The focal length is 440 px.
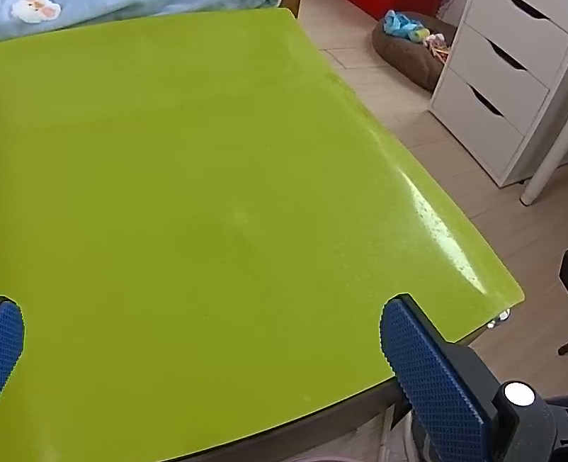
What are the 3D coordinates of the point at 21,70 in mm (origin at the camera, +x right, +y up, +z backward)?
(-327, 200, -450)

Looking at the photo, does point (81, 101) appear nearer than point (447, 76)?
Yes

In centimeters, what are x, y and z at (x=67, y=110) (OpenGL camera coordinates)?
(-23.3, 13.0, -41.8)

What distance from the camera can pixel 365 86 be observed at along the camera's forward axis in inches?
51.52

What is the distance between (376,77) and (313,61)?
0.873m

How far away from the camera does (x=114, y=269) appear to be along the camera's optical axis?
314 millimetres

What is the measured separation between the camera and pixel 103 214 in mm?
344

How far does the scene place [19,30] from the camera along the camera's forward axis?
19.61 inches

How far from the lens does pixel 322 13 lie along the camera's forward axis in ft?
5.409

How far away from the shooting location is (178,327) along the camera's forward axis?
29.8 cm

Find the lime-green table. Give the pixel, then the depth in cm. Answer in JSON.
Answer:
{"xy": [198, 199], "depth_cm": 37.6}

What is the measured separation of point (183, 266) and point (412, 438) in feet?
1.504

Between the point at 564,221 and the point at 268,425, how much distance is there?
117.9 cm

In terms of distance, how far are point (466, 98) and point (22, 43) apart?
3.626ft

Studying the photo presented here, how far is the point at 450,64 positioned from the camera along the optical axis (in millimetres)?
1133

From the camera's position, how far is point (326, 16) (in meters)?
1.620

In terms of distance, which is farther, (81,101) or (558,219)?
(558,219)

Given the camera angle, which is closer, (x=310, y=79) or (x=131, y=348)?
(x=131, y=348)
